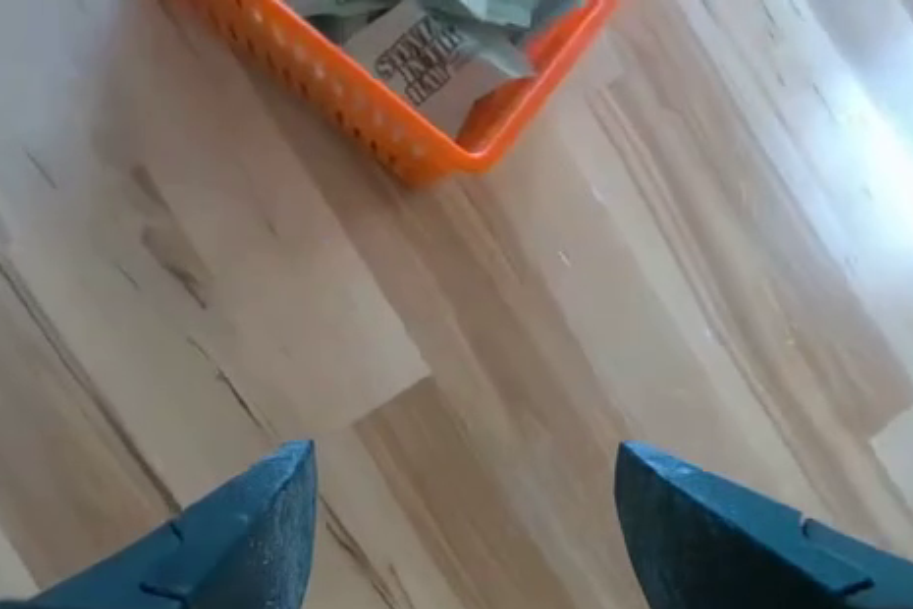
**Question:** Forward gap along the gripper's axis between gripper tips and the orange bin at (271, 36)? Answer in a sentence.
**Answer:** The gripper's remaining advance to be level with the orange bin at (271, 36) is 11.0 centimeters.

**Question:** Am I to the right of the orange bin at (271, 36), meaning I should slide left?
**Answer:** Yes.

